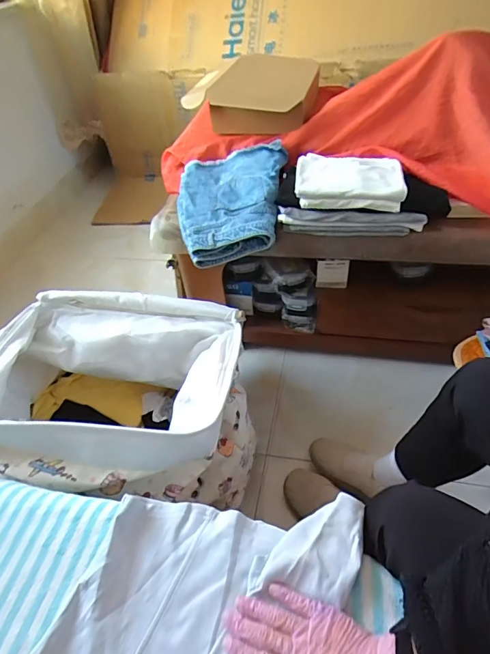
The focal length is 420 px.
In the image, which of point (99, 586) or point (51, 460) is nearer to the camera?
point (99, 586)

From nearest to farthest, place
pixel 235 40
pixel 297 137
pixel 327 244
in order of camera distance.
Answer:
pixel 327 244 < pixel 297 137 < pixel 235 40

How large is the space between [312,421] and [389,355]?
29.2cm

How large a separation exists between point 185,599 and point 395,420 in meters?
0.798

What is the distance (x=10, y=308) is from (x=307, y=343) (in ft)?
3.864

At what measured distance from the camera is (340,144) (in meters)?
1.064

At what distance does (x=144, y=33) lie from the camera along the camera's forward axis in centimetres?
187.9

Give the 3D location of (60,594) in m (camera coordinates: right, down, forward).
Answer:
(-0.216, 0.313, 0.491)

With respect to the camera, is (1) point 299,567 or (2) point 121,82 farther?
(2) point 121,82

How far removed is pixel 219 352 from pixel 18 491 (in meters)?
0.392

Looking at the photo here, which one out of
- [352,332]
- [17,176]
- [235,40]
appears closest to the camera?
[352,332]

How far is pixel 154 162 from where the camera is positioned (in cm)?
211.9

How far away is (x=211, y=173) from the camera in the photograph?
1073 mm

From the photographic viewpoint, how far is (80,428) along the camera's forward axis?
0.638m

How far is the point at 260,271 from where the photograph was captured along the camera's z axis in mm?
1160

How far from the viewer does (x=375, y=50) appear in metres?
1.569

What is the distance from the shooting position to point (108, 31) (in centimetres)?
209.4

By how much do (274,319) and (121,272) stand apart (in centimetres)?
83.3

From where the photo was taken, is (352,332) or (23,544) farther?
(352,332)

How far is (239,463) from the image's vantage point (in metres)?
0.881

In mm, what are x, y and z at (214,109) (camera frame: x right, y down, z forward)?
(-78, -559, 1078)

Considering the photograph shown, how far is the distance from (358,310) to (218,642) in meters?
0.841

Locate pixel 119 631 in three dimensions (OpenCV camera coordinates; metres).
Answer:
(-0.138, 0.334, 0.459)
